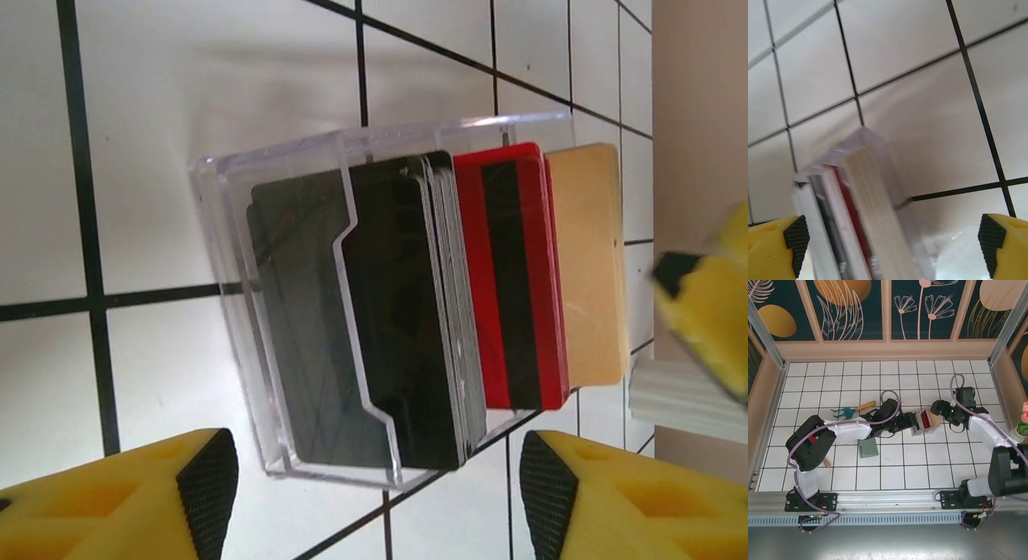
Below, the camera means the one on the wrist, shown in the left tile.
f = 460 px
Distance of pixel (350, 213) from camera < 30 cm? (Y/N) Y
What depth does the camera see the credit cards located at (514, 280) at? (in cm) 15.7 cm, roughly.
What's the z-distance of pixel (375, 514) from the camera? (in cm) Estimated at 19.1 cm.
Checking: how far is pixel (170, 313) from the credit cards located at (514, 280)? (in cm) The distance is about 10.9 cm.
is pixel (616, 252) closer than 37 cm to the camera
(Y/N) Y
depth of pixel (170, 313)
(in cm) That's 13.2 cm.
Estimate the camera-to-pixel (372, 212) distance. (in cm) Depth: 12.0 cm.
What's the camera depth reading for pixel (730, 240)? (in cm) It's roughly 12.5 cm from the lens.
